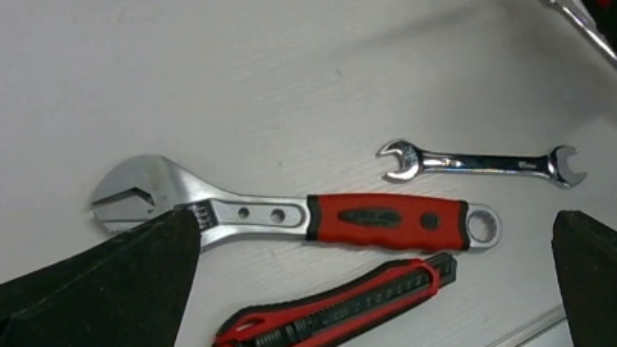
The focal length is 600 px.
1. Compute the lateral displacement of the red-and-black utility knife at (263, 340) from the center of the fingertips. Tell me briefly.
68 millimetres to the left, roughly.
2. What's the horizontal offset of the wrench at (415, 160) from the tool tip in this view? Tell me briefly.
About 18 millimetres to the right, I think.
